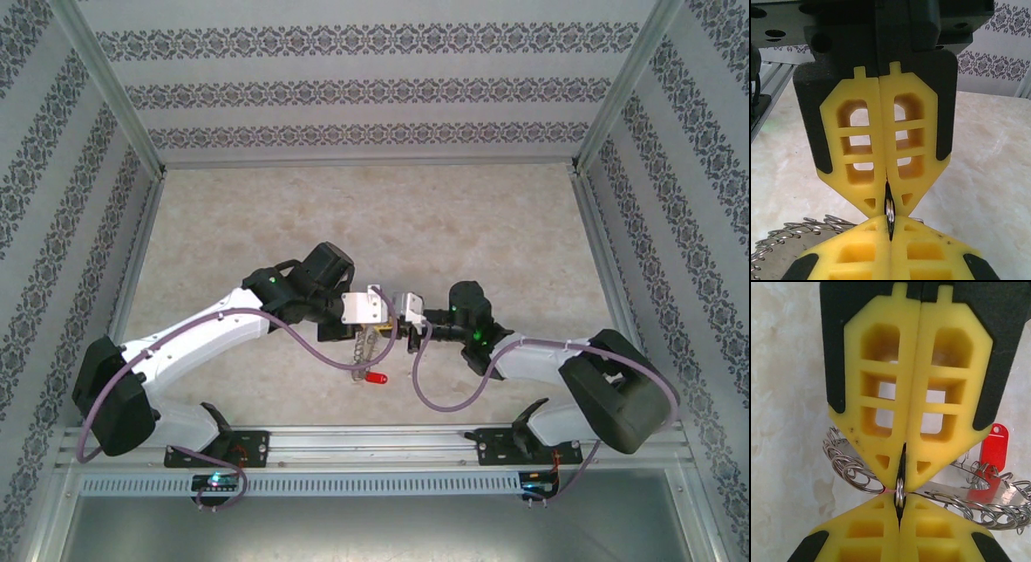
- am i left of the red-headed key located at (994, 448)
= yes
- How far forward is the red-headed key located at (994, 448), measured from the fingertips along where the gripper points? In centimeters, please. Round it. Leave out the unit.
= 12
